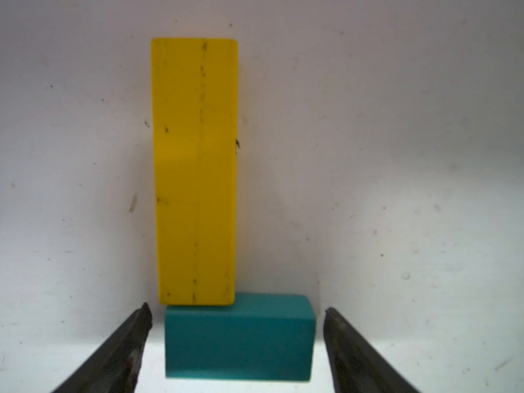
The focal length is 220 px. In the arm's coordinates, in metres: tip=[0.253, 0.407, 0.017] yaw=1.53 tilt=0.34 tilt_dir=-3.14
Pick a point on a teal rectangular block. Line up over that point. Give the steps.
Teal rectangular block: pixel (238, 336)
Where the gripper would land: (232, 320)
Offset right in the picture ≈ 0.003 m
Offset up in the picture ≈ 0.000 m
Picture right, in the arm's axes = (cos(yaw), sin(yaw)) = (cos(1.53), sin(1.53)) = (0.041, 0.999)
Picture up, in the arm's axes = (-sin(yaw), cos(yaw)) = (-0.999, 0.041)
Move = offset right * picture right + offset up * picture up = 0.003 * (0.041, 0.999) + 0.000 * (-0.999, 0.041) = (0.000, 0.003) m
Goal = tip + move = (0.253, 0.407) + (0.000, 0.003) = (0.253, 0.410) m
Distance to move = sqrt(0.000^2 + 0.003^2) = 0.003 m
Lined up before the move (within 0.02 m)? 0.003 < 0.02, so yes
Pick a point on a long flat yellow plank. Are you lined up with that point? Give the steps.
Long flat yellow plank: pixel (196, 169)
Where the gripper would land: (232, 320)
Offset right in the picture ≈ -0.012 m
Offset up in the picture ≈ 0.061 m
Picture right, in the arm's axes = (cos(yaw), sin(yaw)) = (cos(1.53), sin(1.53)) = (0.041, 0.999)
Picture up, in the arm's axes = (-sin(yaw), cos(yaw)) = (-0.999, 0.041)
Move = offset right * picture right + offset up * picture up = -0.012 * (0.041, 0.999) + 0.061 * (-0.999, 0.041) = (-0.061, -0.009) m
Goal = tip + move = (0.253, 0.407) + (-0.061, -0.009) = (0.192, 0.398) m
Distance to move = sqrt((-0.061)^2 + (-0.009)^2) = 0.062 m
Lined up (within 0.02 m)? 0.062 >= 0.02, so no
